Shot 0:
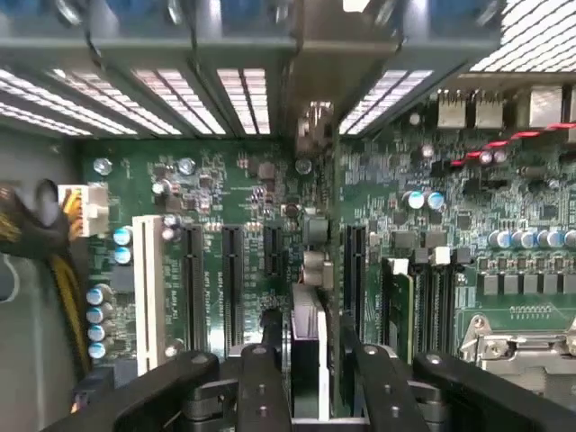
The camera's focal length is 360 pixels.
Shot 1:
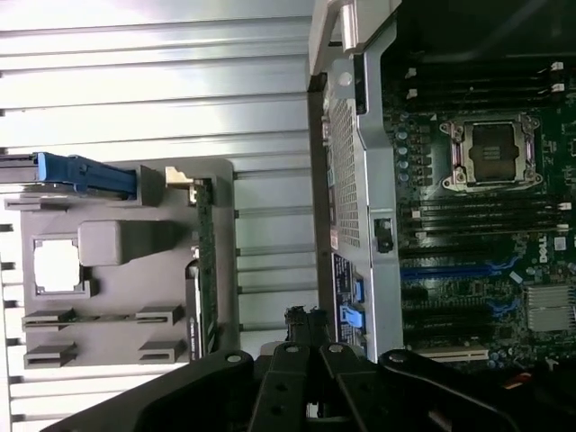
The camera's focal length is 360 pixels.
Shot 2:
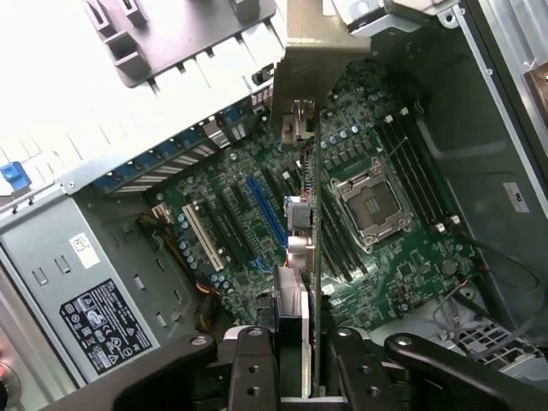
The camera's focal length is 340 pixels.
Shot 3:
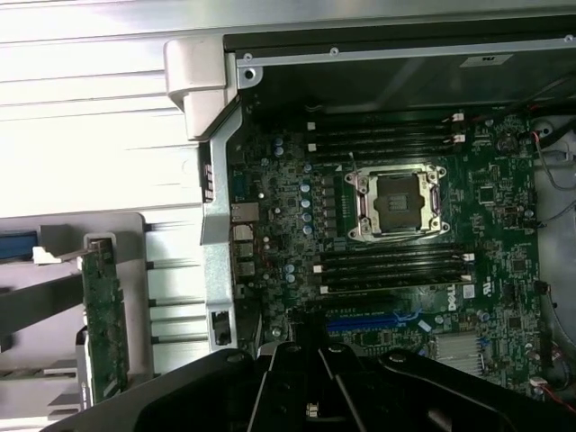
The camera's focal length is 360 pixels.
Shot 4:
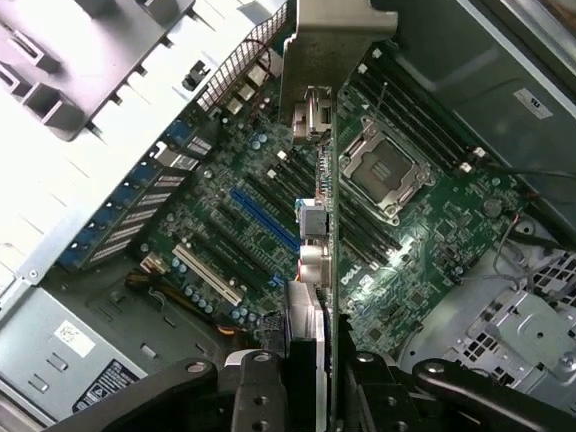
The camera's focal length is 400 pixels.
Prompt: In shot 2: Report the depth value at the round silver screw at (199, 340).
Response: About 0.104 meters.

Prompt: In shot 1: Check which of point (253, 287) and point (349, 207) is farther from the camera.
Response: Point (253, 287) is farther.

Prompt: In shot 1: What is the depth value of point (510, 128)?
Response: Maybe 0.349 meters.

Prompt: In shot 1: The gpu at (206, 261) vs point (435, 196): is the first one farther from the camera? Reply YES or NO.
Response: NO.

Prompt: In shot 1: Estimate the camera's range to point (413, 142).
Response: Somewhere near 0.349 meters.

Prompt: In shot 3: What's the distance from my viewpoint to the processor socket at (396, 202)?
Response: About 0.350 meters.

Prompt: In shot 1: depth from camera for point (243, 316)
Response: Depth: 0.369 meters.

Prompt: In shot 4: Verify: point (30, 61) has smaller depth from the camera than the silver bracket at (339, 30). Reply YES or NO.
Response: NO.

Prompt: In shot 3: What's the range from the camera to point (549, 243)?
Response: Around 0.362 meters.

